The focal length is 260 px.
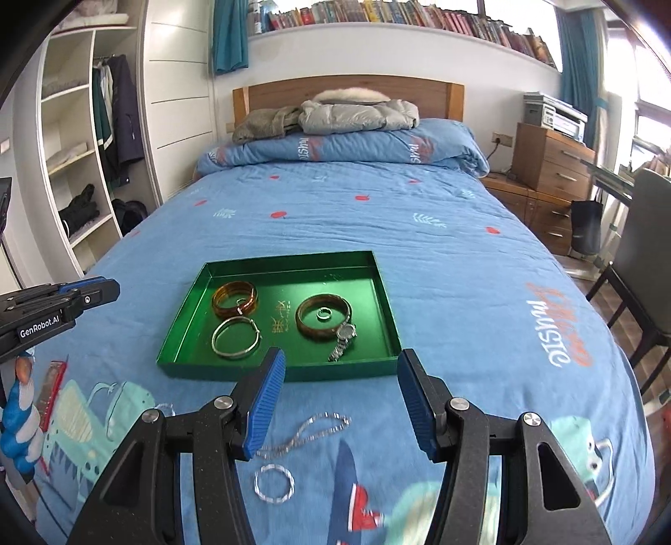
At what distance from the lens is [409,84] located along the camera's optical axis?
48.02 inches

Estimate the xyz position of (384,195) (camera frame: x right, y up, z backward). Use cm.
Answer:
(13.3, 28.3, -76.6)

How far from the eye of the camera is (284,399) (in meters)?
0.258

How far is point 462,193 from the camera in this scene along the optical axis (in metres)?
0.836

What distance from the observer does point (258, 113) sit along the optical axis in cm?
114.7

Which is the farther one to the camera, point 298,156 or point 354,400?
point 298,156

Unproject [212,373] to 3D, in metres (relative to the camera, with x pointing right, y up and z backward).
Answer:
(-0.150, -0.102, -0.262)

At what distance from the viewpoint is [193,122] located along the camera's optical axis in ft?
4.243

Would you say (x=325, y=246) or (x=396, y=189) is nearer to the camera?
(x=325, y=246)

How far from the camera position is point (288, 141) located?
113.2 centimetres

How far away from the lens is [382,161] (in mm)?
1135

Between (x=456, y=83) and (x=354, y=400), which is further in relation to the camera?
(x=456, y=83)

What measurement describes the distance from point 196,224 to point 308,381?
23.15 inches

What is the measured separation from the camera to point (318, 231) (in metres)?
0.566

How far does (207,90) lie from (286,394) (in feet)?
6.938

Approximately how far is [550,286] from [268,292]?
540 mm

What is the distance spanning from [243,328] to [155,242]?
487 mm

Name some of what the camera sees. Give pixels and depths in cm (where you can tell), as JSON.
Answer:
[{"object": "green tray", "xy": [380, 294], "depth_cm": 37.0}, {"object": "silver bangle", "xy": [235, 337]}, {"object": "wardrobe", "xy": [75, 167]}, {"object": "twisted silver ring", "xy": [275, 484]}, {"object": "watch", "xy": [344, 342], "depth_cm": 30.3}, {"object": "silver chain", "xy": [306, 434]}]
